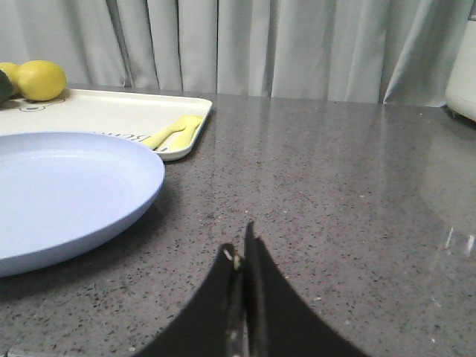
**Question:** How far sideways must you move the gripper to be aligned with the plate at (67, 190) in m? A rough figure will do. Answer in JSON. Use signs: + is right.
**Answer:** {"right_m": -0.16}

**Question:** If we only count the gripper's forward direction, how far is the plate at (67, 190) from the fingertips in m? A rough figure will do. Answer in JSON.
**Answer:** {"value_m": 0.21}

